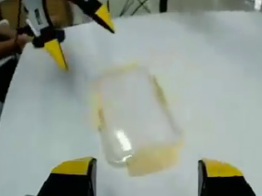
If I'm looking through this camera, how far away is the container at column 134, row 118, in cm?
~25.6 centimeters
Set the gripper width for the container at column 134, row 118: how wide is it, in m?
~0.110 meters
